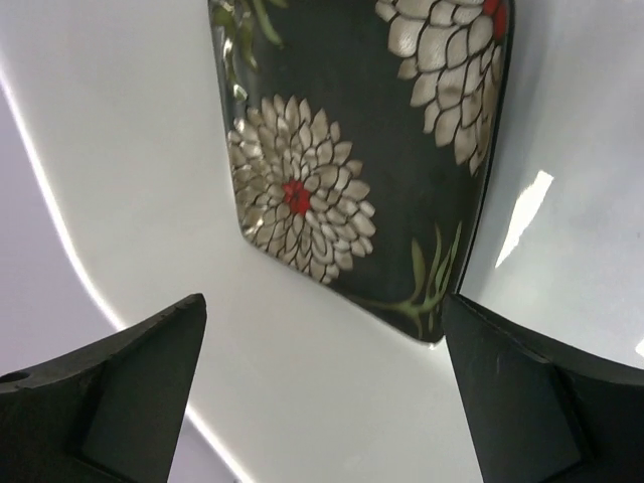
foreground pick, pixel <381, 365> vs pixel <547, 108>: Pixel <547, 108>
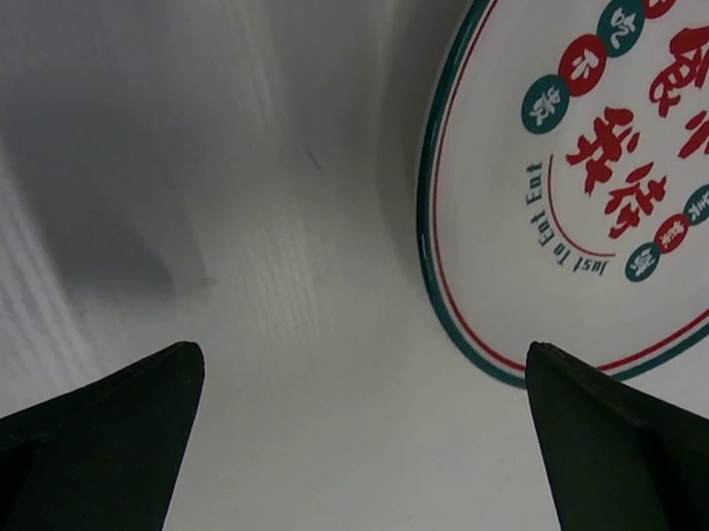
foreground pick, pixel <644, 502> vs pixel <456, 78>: Pixel <644, 502>
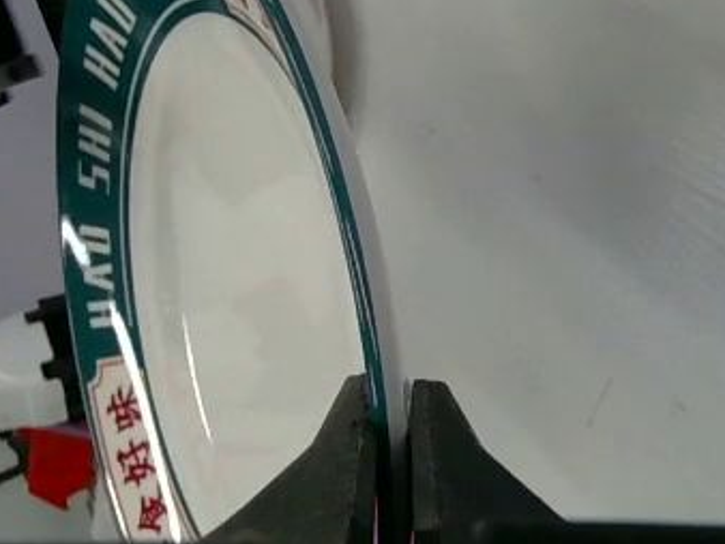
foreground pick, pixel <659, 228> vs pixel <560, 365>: Pixel <659, 228>
